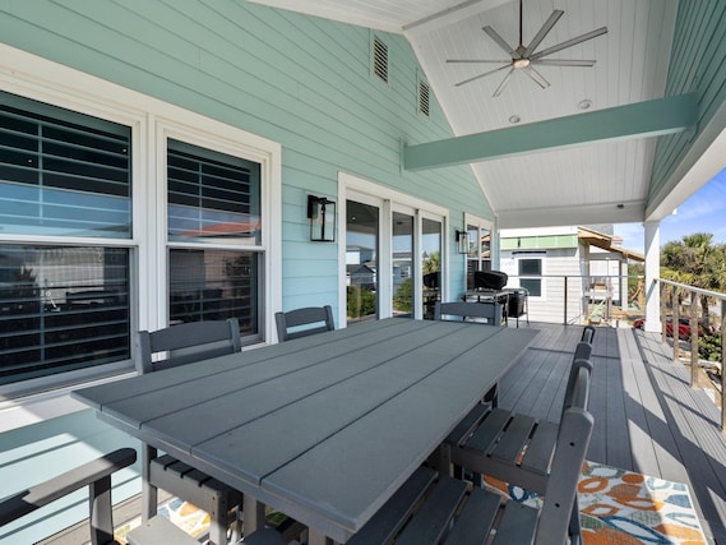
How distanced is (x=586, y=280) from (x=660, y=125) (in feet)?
32.7

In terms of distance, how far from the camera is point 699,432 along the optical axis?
2.79 metres

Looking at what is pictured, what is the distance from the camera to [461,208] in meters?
6.69

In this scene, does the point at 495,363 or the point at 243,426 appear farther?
the point at 495,363

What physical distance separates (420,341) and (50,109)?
2.17m

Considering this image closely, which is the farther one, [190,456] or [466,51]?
[466,51]

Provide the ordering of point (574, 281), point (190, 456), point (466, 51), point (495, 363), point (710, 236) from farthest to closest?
1. point (710, 236)
2. point (574, 281)
3. point (466, 51)
4. point (495, 363)
5. point (190, 456)

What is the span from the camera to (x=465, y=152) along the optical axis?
164 inches

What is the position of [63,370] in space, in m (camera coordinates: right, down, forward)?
(-1.46, 0.48, 1.83)

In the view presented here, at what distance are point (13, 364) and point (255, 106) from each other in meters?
2.07

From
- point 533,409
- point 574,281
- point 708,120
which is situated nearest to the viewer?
point 708,120

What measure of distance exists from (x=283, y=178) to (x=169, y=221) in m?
0.99

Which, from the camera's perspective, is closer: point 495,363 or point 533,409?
point 495,363

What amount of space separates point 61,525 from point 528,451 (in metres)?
2.16

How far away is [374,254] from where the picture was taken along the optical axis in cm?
442

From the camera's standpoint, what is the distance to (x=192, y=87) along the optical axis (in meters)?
2.28

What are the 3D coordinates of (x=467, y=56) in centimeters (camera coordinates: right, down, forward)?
(143, -294, 506)

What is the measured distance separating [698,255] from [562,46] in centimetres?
1573

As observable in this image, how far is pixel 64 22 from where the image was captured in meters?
1.74

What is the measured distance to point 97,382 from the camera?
6.12 feet

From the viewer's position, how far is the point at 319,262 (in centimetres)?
335

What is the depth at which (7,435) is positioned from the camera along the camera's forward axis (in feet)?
5.33

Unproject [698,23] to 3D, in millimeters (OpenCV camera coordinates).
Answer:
(2499, -1853, 2736)
